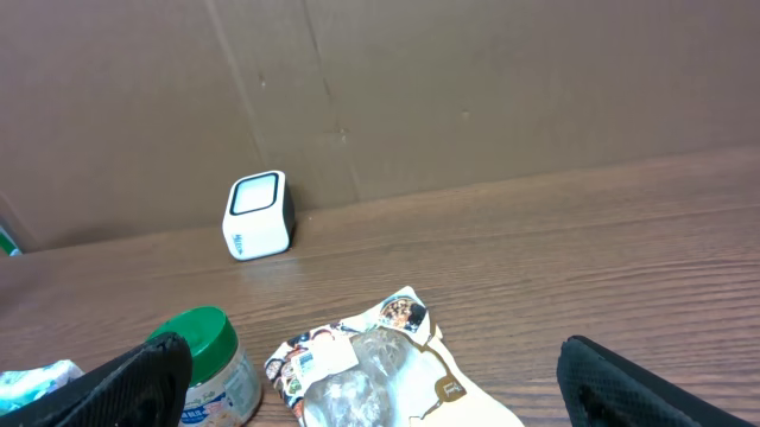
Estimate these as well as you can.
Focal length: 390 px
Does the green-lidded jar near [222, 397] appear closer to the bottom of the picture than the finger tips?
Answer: yes
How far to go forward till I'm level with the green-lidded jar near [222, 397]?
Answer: 128mm
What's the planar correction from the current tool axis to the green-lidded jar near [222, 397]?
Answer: 115mm to the left, 172mm down
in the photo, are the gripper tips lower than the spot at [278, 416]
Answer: no
